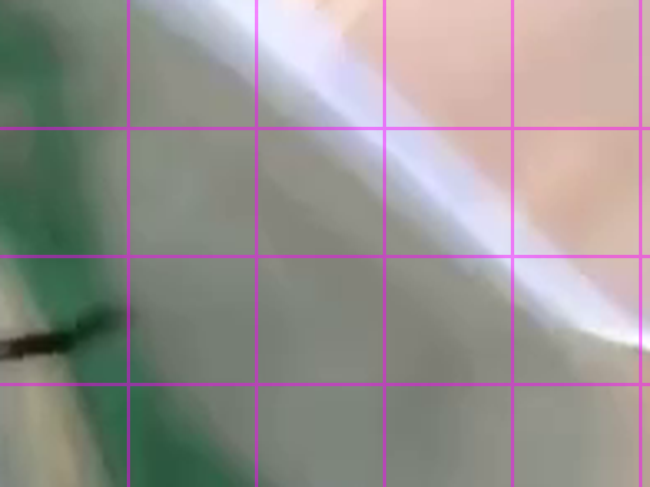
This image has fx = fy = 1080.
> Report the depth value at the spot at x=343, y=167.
Around 26.1 cm.
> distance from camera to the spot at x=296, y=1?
Somewhere near 26.3 cm.
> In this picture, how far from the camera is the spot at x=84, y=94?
About 25.4 cm.
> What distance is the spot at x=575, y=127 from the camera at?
I'd say 27.0 cm.
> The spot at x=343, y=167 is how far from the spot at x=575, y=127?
Best guess: 6.0 cm.
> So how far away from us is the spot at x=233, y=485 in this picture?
Maybe 24.8 cm.
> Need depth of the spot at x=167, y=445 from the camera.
It's roughly 24.7 cm from the lens.
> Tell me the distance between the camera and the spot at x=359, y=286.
Close to 25.9 cm.
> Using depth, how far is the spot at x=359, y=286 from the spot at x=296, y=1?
Roughly 6.9 cm.
